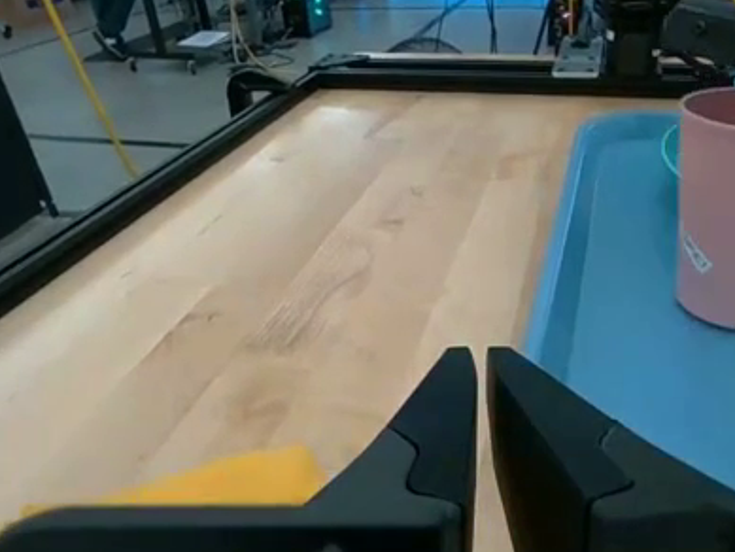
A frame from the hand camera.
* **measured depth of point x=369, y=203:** 49.0 centimetres
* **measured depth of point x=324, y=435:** 28.9 centimetres
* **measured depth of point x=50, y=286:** 42.5 centimetres
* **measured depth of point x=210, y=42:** 434.9 centimetres
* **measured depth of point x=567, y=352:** 31.6 centimetres
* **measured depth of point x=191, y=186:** 54.8 centimetres
